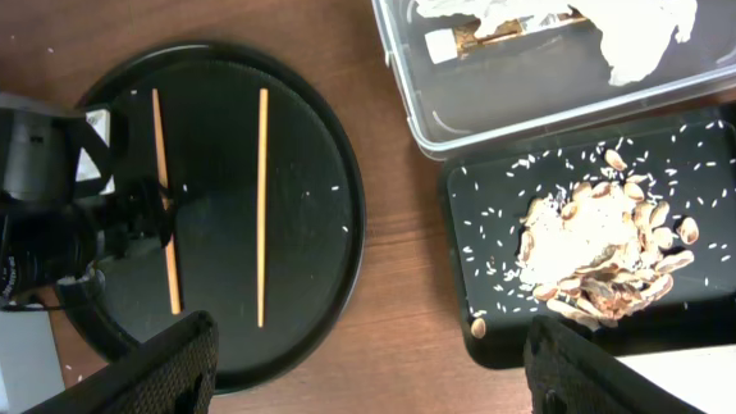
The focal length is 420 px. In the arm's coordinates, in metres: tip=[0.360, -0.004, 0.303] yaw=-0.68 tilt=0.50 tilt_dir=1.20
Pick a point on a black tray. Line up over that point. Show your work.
Black tray: at (721, 312)
Going straight down, the gripper lands at: (423, 232)
Offset right in the picture ≈ 0.254 m
Offset up in the picture ≈ -0.063 m
Picture right, in the arm's axes = (cos(yaw), sin(yaw)) = (cos(-0.68), sin(-0.68)) = (0.778, -0.629)
Picture up, in the arm's axes = (-sin(yaw), cos(yaw)) = (0.629, 0.778)
Move = offset right · picture right + offset up · picture up = 0.254 · (0.778, -0.629) + (-0.063) · (0.629, 0.778) = (0.158, -0.209) m
New position = tip + move = (0.360, -0.004) + (0.158, -0.209) = (0.518, -0.213) m
Distance to move = √(0.158² + (-0.209)²) = 0.262 m
Already lined up (within 0.02 m)? 0.262 ≥ 0.02, so no
